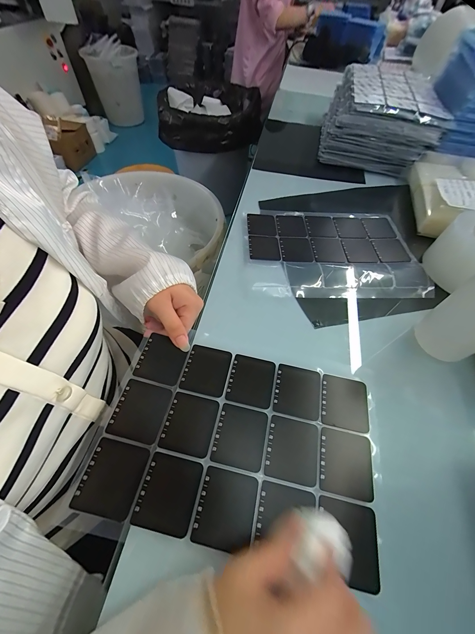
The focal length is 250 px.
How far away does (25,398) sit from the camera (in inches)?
7.62

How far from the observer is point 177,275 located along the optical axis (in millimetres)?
299

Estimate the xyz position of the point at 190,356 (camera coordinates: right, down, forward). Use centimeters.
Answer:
(-5.6, 4.7, 29.3)

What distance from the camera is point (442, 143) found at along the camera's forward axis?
0.467 m

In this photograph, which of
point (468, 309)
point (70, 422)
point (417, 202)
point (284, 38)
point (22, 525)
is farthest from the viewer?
point (284, 38)

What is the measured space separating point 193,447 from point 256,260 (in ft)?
0.860

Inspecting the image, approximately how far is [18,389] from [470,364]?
1.550 ft

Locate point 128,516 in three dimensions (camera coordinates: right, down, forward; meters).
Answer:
(-0.093, 0.169, 0.210)

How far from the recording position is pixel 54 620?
211 millimetres

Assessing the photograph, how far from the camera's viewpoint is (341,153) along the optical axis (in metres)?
0.523

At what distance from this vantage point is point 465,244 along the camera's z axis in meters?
0.351

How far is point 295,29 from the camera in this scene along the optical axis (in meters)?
1.301

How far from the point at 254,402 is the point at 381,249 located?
330 millimetres

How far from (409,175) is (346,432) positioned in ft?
1.777

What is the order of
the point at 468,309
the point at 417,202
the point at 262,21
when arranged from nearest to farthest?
the point at 468,309, the point at 417,202, the point at 262,21

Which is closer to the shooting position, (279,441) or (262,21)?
(279,441)

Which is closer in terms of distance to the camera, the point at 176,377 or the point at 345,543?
the point at 345,543

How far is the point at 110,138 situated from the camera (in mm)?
1986

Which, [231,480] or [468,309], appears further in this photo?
[468,309]

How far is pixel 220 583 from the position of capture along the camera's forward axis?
0.156 meters

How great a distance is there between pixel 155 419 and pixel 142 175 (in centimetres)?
88.3

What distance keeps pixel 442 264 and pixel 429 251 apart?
1.15 inches

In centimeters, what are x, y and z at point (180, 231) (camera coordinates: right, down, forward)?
(-19.4, -28.9, 83.8)
